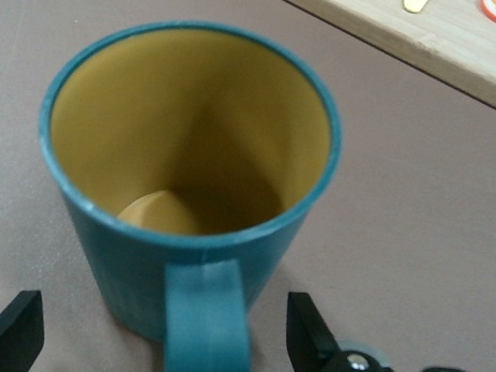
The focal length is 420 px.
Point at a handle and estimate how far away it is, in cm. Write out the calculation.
Location: (207, 331)
Edge pixels: (166, 336), (249, 336)
Apparent size = 249 - 166 = 83 px
Actual size ≈ 1.8 cm
Distance from the camera = focal length × actual size / apparent size = 420 × 1.8 / 83 = 9.1 cm
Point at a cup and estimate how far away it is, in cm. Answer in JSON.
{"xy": [191, 133], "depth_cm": 17.8}
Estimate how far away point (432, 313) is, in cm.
18.0
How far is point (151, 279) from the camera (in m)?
0.11
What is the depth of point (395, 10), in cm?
30.6
